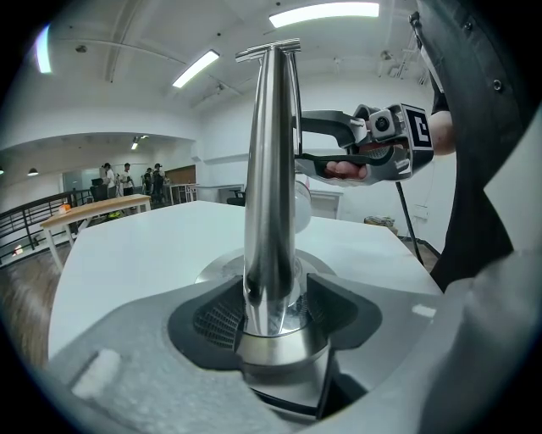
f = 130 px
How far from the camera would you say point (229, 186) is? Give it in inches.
~109.5 in
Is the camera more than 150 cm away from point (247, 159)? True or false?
True
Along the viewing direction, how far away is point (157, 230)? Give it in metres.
~0.309 m
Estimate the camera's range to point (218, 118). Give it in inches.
~113.4 in
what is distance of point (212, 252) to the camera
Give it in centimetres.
~24.0 cm
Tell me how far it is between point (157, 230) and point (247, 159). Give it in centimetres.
~291.8 cm
